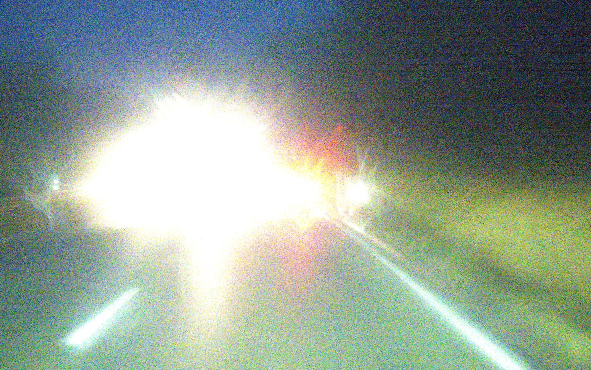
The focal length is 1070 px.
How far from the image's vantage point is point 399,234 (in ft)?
67.3

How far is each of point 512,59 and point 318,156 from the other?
819 cm

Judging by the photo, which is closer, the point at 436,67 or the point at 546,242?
the point at 546,242

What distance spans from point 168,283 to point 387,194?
25058 mm

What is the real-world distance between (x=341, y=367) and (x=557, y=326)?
206 centimetres

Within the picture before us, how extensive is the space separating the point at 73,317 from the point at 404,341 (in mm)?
3208

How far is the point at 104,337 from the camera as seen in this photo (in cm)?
940

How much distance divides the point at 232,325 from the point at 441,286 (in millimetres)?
3447

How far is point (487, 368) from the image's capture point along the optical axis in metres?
8.08

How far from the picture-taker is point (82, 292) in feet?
41.8

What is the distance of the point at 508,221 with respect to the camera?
1865 cm

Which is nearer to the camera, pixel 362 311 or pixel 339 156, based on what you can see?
pixel 362 311

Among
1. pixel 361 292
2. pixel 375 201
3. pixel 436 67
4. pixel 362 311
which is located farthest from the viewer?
pixel 436 67

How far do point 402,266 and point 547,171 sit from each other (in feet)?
24.8

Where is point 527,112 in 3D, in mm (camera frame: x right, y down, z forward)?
(6089, -1903, 28079)

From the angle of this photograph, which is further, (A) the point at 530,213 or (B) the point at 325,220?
(B) the point at 325,220

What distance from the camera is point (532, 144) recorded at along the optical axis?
29.8 metres

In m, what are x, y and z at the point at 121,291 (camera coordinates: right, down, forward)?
(-2.02, 1.23, 12.42)

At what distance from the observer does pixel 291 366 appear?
8137 mm

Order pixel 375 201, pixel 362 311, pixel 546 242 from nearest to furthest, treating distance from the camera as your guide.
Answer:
pixel 362 311, pixel 546 242, pixel 375 201

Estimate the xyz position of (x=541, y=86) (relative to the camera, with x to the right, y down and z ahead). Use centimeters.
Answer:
(650, -258, 2822)

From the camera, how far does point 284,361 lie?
27.3 ft

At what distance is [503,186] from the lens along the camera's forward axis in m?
24.8
